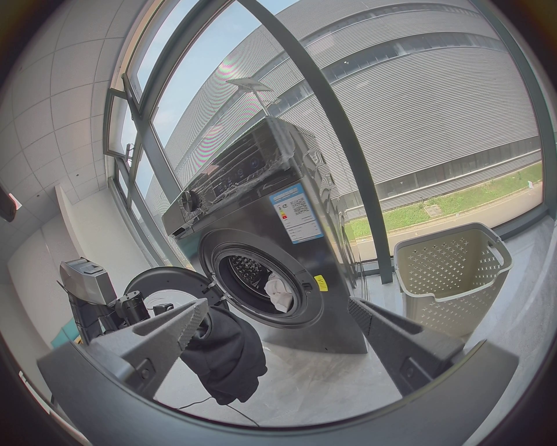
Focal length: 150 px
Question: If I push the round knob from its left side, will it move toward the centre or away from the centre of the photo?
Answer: toward the centre

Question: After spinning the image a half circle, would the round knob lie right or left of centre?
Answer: right

